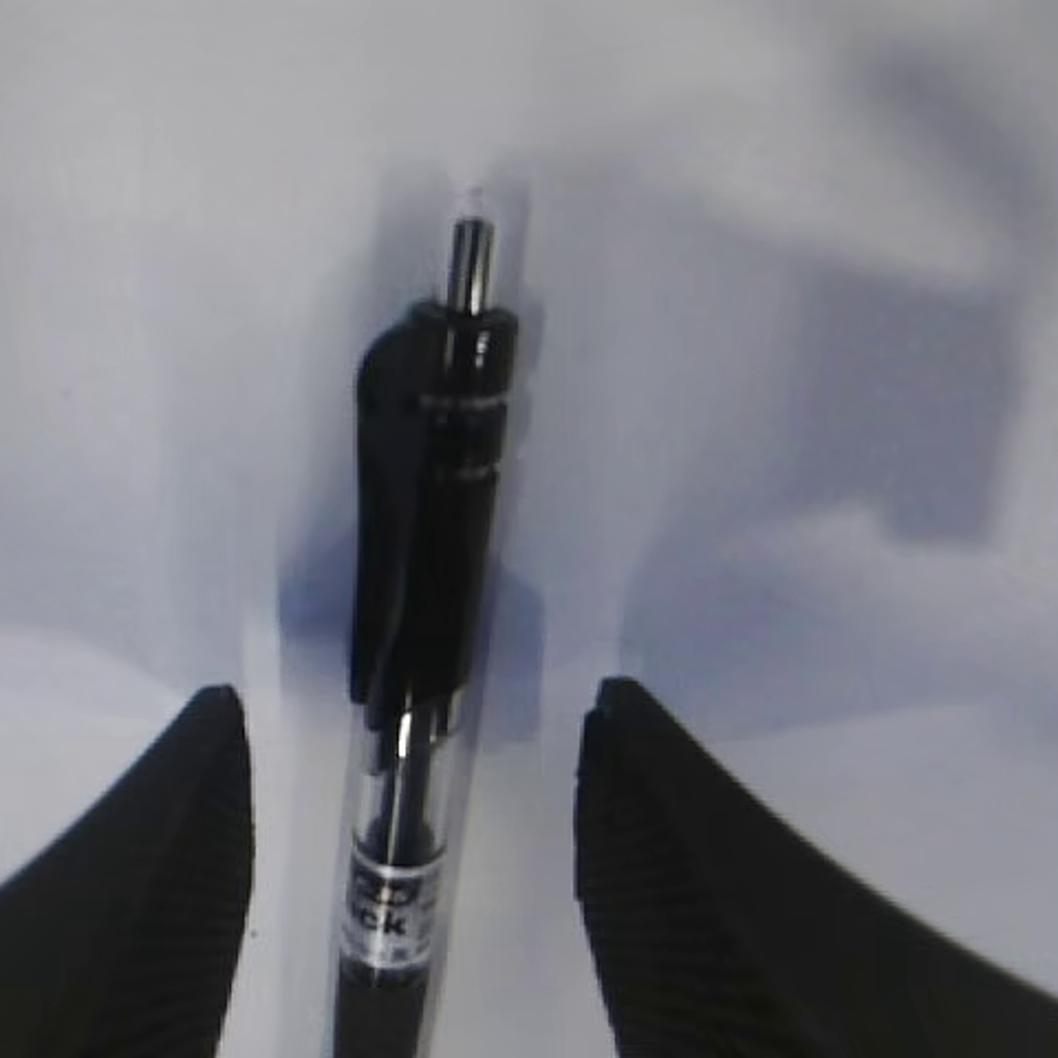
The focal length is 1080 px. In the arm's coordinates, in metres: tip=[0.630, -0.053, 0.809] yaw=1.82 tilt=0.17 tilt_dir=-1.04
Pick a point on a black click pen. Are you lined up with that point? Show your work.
Black click pen: pixel (435, 380)
Going straight down, the gripper lands at: (407, 712)
Offset right in the image ≈ 0.002 m
Offset up in the image ≈ 0.039 m
Image right, in the arm's axes = (cos(yaw), sin(yaw)) = (cos(1.82), sin(1.82)) = (-0.247, 0.969)
Image up, in the arm's axes = (-sin(yaw), cos(yaw)) = (-0.969, -0.247)
Move = offset right × image right + offset up × image up = 0.002 × (-0.247, 0.969) + 0.039 × (-0.969, -0.247) = (-0.038, -0.008) m
Goal = tip + move = (0.630, -0.053) + (-0.038, -0.008) = (0.592, -0.061) m
Length of the move = √((-0.038)² + (-0.008)²) = 0.039 m
Lined up (within 0.02 m)? 0.039 ≥ 0.02, so no
